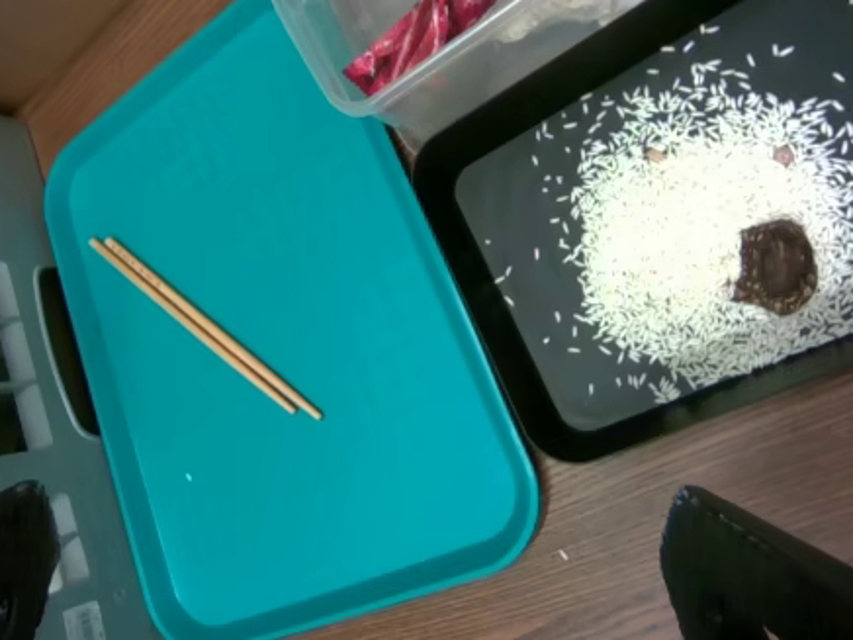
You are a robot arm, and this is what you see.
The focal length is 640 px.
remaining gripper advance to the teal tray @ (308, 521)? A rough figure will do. 24 centimetres
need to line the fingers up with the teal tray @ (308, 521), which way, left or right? left
